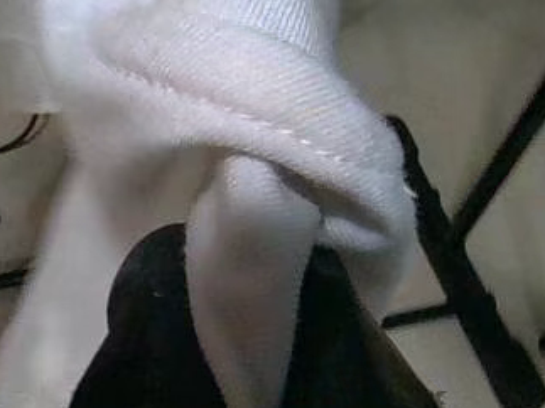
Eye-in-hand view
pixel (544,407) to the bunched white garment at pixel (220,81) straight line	29.5 in
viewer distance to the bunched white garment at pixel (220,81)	2.7 in
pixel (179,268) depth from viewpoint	2.5 in
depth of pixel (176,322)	2.4 in
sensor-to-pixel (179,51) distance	2.9 in
